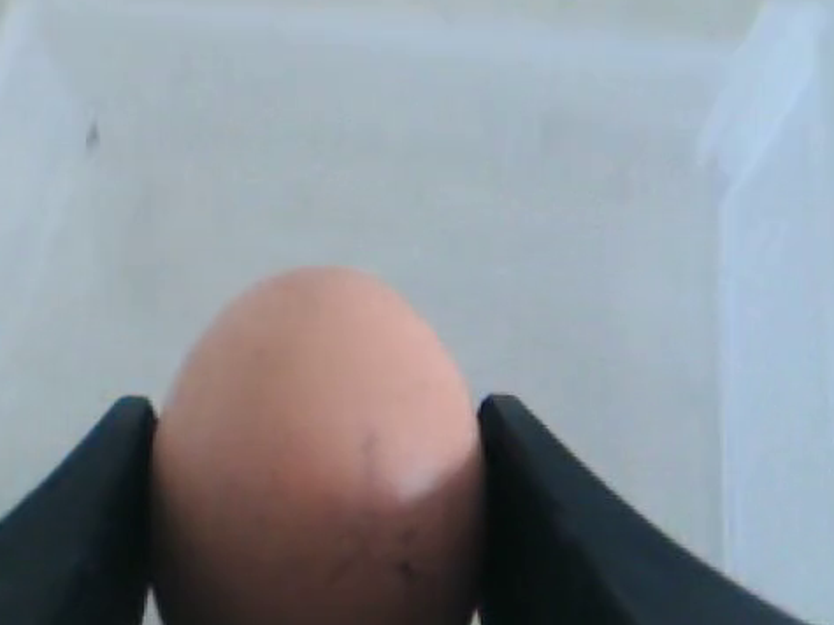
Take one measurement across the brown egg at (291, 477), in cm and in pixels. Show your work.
Physical size ≈ 3.8 cm
Endpoints: (153, 477), (481, 477)
Size in the image = 481 - 153 = 328 px
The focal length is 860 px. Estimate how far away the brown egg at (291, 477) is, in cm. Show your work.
Depth = focal length · physical size / size in the image = 860 · 3.8 / 328 = 10.0 cm
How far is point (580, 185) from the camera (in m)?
0.317
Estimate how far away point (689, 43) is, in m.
0.345
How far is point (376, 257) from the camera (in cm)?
30.8
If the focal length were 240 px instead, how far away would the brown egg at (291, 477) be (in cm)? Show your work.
Depth = focal length · physical size / size in the image = 240 · 3.8 / 328 = 2.8 cm
